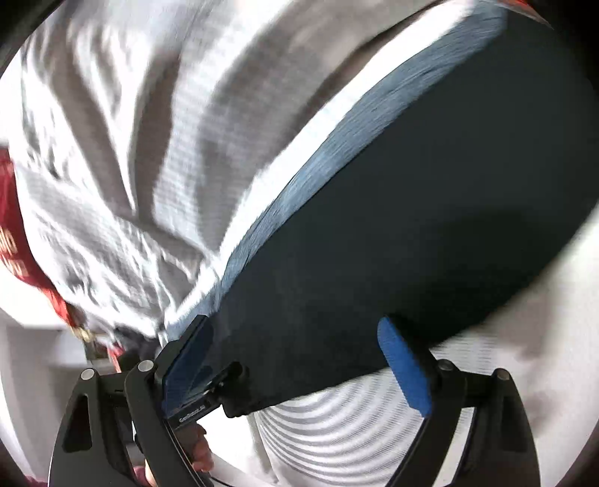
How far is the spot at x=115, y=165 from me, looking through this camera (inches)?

7.7 inches from the camera.

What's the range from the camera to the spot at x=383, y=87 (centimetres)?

I'd estimate 12.6 centimetres.

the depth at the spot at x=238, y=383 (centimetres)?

22.5 centimetres from the camera.

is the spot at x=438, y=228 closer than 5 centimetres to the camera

no

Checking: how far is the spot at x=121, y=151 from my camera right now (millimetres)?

Looks like 185 millimetres.

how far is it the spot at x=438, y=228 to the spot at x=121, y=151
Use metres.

It's about 0.302 metres.

